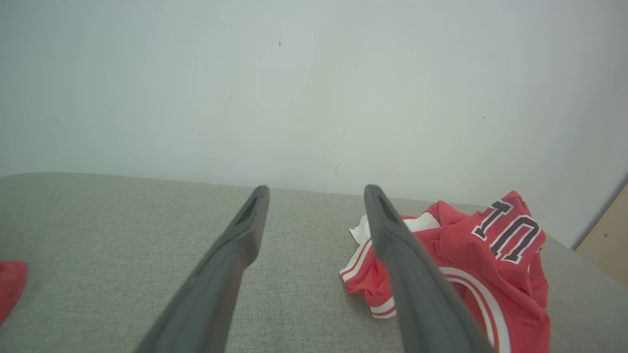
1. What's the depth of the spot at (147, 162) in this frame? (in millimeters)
522
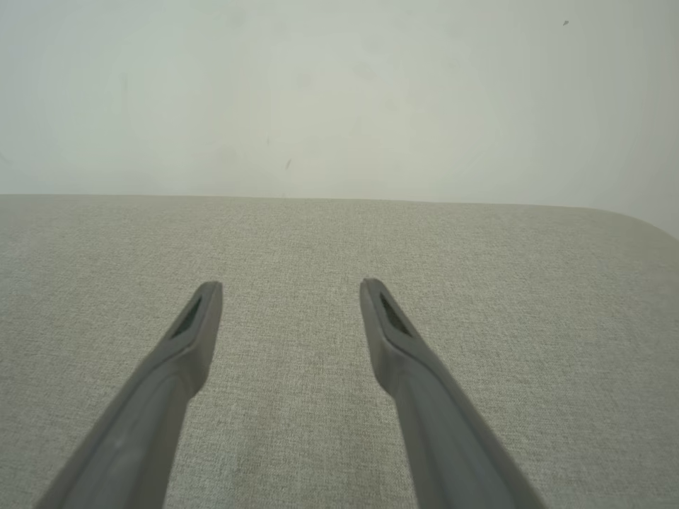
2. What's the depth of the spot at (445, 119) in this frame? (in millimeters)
560
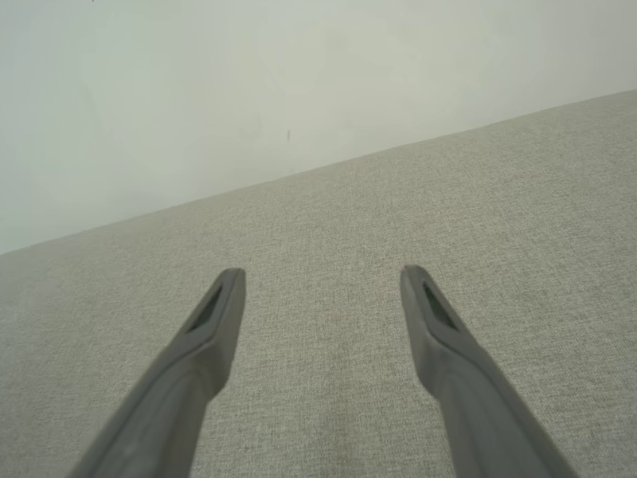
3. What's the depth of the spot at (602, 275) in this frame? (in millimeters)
200
